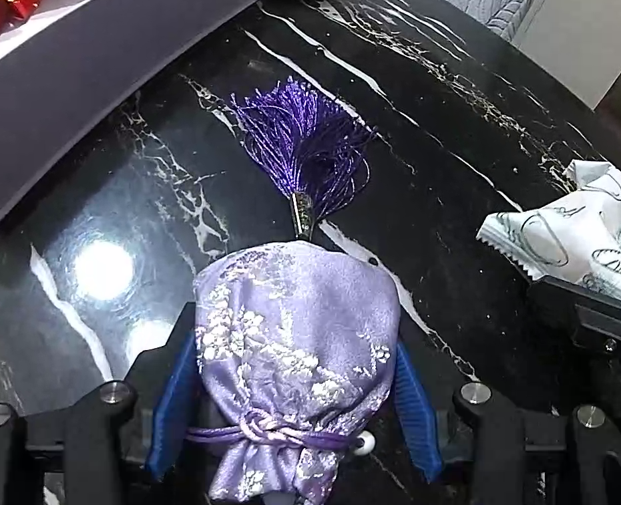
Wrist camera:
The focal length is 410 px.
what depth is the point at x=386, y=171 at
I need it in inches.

It's about 7.0 in away.

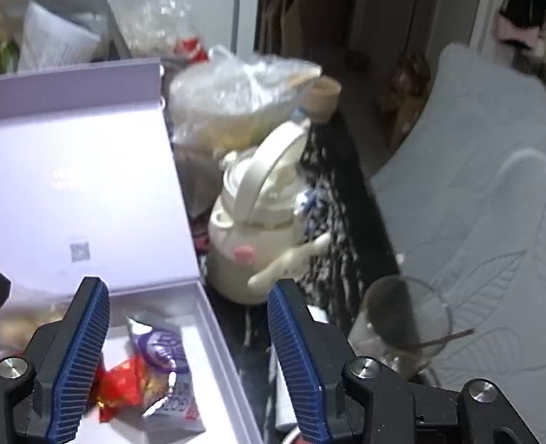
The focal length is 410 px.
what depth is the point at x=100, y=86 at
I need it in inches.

It's about 16.4 in away.

